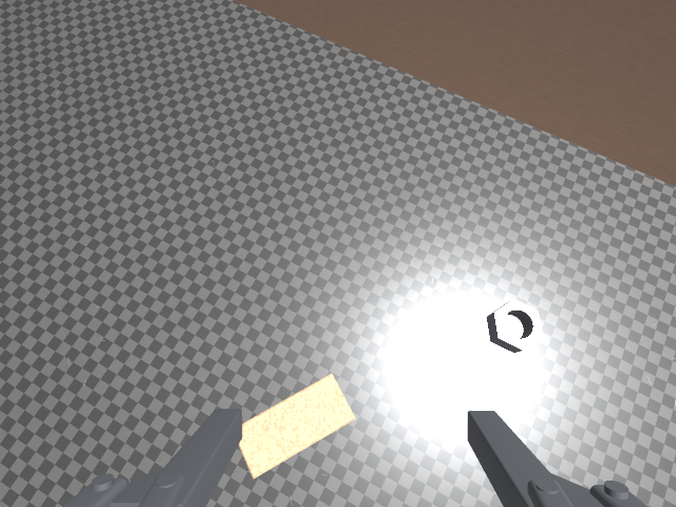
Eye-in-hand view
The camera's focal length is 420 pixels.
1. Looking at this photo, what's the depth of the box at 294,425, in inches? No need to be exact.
9 in
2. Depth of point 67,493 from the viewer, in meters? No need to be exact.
0.28 m
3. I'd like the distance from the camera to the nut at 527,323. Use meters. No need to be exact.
0.31 m
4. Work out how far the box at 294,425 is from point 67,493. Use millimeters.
180 mm
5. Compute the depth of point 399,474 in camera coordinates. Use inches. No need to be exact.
11 in
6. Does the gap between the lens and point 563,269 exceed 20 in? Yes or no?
no
